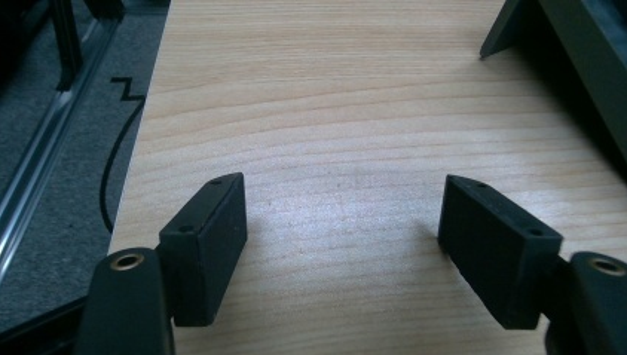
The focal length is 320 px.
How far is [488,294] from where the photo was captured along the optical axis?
0.07 metres

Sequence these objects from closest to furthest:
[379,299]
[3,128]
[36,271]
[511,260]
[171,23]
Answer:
[511,260], [379,299], [171,23], [36,271], [3,128]

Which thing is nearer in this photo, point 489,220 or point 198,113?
point 489,220

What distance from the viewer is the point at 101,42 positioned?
3.623 ft

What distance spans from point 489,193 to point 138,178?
0.12 m

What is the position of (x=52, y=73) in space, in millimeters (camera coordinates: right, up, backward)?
(-845, 337, -1038)

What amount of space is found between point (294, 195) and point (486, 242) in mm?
64

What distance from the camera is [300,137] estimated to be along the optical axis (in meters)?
0.13

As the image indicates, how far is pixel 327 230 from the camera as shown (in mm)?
111

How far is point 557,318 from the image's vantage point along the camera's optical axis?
0.06 metres

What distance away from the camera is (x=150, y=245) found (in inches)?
4.28

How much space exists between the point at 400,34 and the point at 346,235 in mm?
108

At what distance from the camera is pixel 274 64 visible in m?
0.15

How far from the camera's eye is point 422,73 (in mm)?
147

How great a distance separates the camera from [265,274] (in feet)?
0.34

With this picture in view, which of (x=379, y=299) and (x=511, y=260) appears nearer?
(x=511, y=260)

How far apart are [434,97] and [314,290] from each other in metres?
0.10

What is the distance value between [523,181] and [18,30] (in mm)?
1458

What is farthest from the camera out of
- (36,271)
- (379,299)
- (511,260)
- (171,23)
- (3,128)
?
(3,128)

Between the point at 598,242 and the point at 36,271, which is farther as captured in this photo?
the point at 36,271

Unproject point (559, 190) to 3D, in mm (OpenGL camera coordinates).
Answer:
(92, -5, -119)

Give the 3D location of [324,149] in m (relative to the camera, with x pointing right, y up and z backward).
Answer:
(0.004, 0.011, -0.127)

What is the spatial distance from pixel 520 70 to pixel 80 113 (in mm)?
1146
